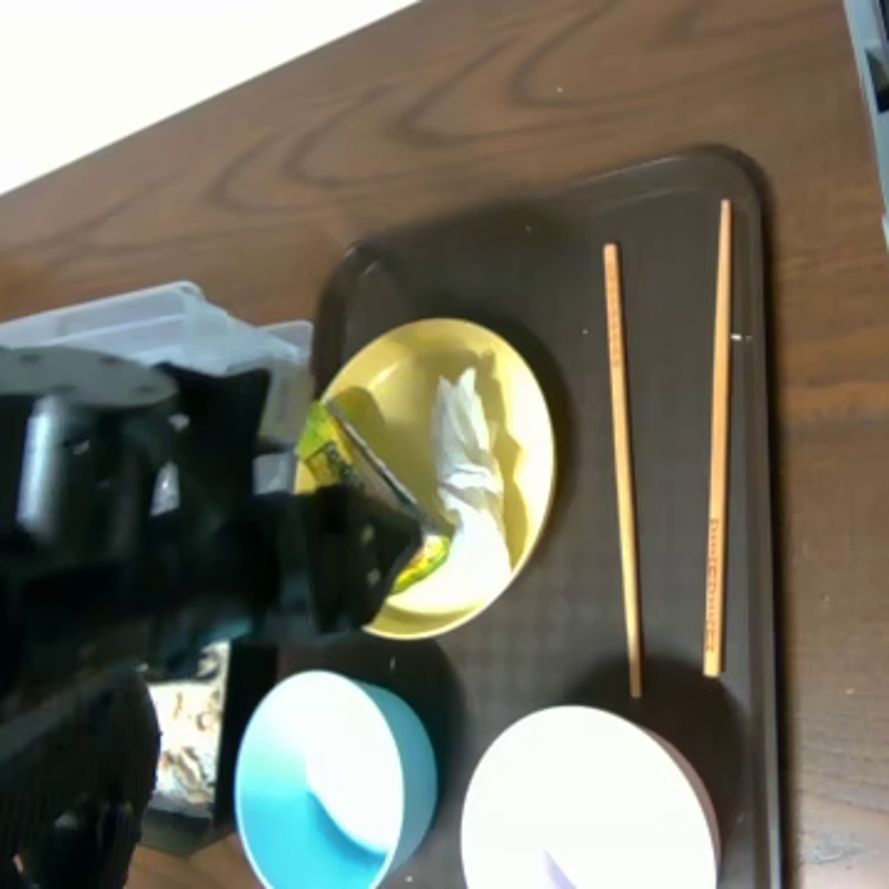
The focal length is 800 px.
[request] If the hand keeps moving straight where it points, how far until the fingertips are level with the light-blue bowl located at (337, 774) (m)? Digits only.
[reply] 0.260
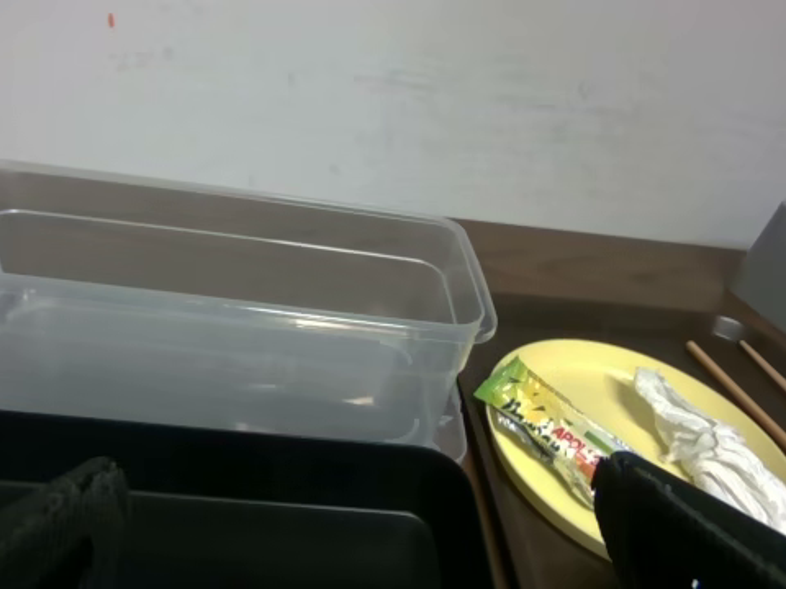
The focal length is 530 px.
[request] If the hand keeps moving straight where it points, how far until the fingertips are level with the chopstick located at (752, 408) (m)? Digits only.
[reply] 0.240
